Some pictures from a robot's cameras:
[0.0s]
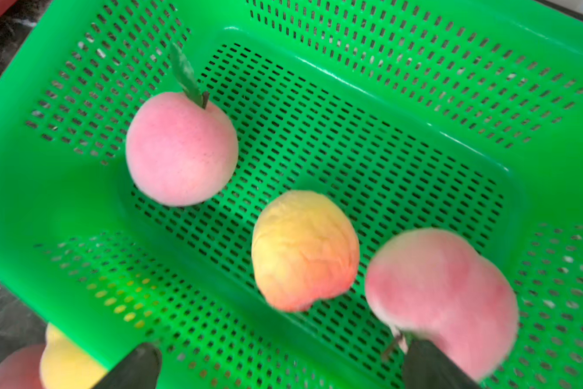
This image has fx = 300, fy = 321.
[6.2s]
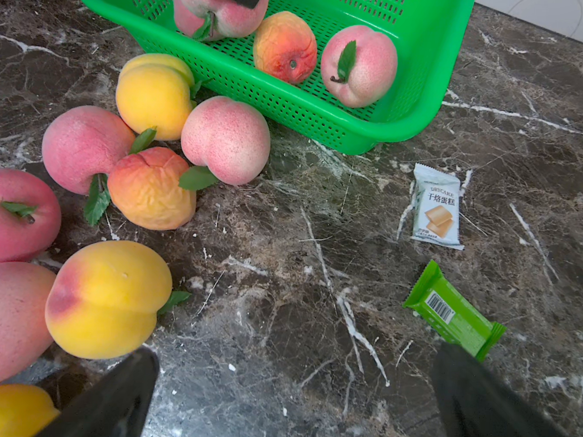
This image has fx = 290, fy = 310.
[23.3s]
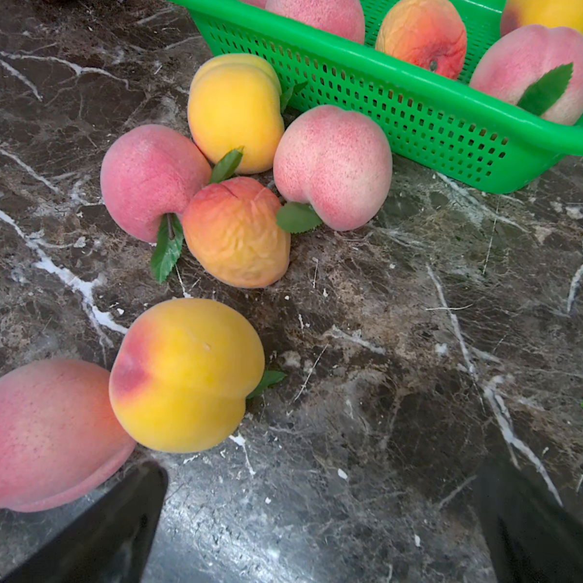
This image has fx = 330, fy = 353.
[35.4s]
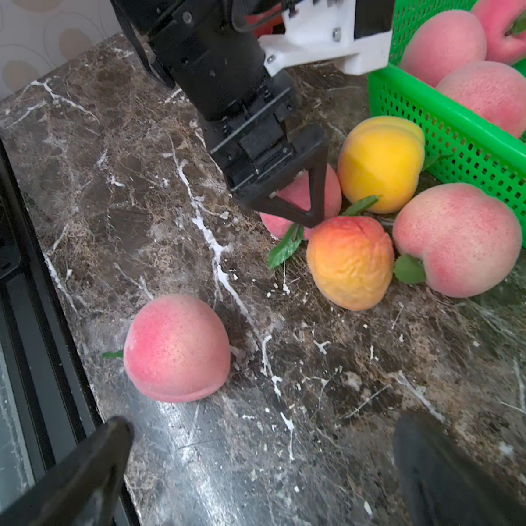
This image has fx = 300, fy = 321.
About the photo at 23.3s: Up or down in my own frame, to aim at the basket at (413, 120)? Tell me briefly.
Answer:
Looks like up.
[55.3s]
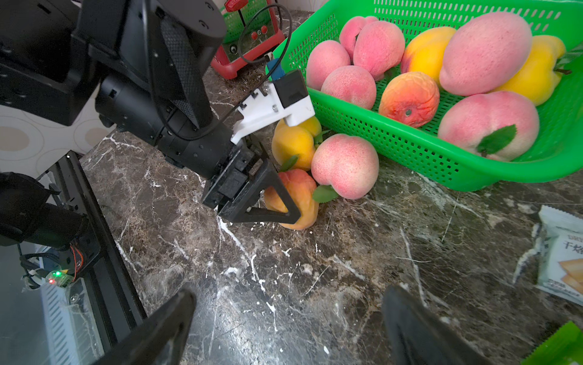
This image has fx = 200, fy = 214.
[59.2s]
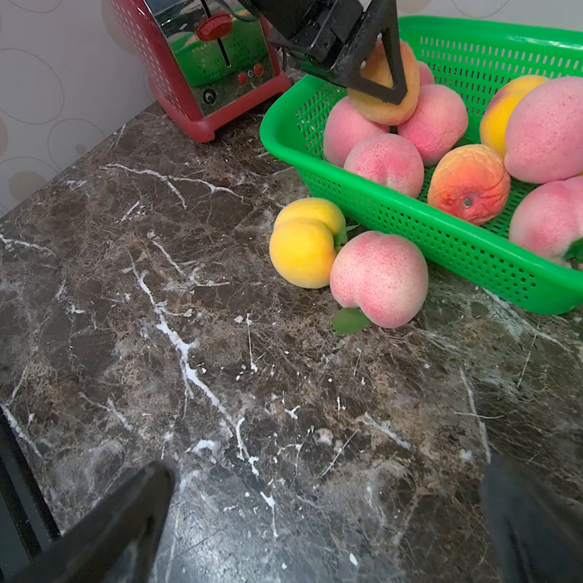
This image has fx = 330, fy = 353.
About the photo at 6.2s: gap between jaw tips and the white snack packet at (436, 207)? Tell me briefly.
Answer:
Something like 264mm.
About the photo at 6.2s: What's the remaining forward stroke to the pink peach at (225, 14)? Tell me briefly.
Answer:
The pink peach at (225, 14): 268mm.
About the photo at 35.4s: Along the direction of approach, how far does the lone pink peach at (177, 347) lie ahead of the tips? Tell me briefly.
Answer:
About 91mm, forward only.
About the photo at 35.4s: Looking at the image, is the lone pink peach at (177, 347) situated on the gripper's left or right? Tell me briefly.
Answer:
Confirmed: left.
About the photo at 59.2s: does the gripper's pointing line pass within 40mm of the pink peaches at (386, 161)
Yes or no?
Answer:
No.
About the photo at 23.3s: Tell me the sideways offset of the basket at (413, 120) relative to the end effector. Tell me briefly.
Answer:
62mm right or so.
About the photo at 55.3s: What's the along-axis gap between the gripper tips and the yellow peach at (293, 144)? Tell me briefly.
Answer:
Roughly 206mm.
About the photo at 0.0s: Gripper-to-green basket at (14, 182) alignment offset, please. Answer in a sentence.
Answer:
Shift 171mm left and 8mm up.
